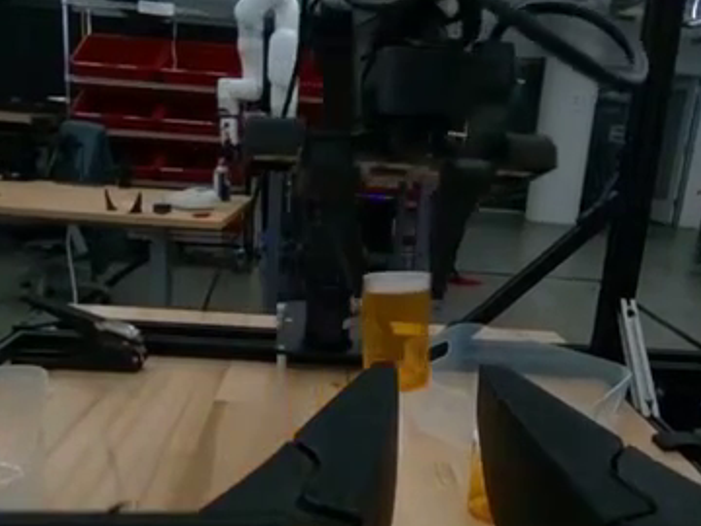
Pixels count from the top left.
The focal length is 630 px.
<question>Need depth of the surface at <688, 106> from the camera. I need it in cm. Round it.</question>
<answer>492 cm</answer>
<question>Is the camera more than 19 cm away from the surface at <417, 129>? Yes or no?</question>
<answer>yes</answer>
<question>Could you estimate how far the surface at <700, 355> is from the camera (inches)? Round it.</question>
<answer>32 in</answer>
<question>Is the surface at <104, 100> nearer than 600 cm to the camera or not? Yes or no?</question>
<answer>yes</answer>
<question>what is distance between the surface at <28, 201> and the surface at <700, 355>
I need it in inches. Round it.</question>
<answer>78 in</answer>
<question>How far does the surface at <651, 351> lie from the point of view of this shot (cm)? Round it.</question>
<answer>81 cm</answer>
